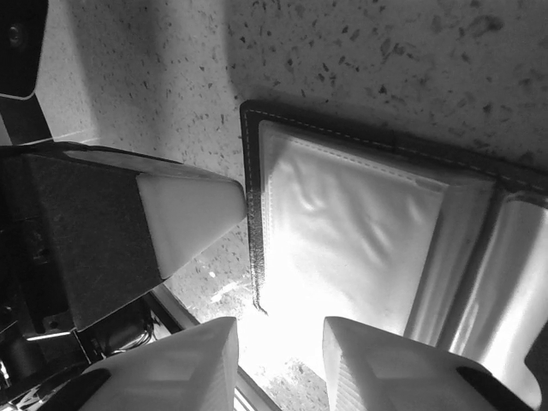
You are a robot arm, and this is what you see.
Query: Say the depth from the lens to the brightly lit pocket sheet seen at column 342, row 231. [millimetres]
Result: Approximately 93 mm
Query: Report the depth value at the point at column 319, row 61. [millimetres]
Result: Approximately 94 mm
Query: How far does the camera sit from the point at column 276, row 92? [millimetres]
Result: Approximately 111 mm
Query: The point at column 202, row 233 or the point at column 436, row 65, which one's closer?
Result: The point at column 436, row 65
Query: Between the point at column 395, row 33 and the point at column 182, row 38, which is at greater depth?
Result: The point at column 182, row 38
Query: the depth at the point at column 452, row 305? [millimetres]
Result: Approximately 81 mm
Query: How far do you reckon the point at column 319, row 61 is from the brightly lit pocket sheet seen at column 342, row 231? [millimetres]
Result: Approximately 48 mm
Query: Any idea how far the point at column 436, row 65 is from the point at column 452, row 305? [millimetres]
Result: Approximately 56 mm
